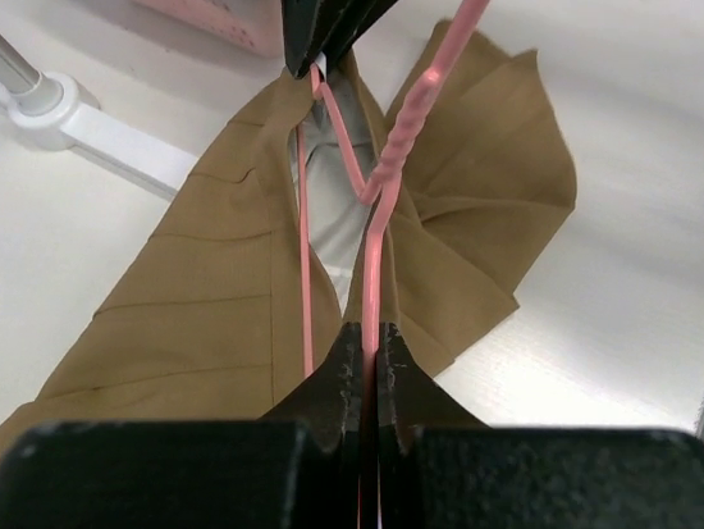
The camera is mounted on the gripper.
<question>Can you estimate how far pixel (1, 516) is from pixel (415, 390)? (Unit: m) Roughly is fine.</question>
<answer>About 0.07 m</answer>
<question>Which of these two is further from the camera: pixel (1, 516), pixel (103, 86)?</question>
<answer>Pixel (103, 86)</answer>
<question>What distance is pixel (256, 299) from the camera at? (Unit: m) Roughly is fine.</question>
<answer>About 0.30 m</answer>
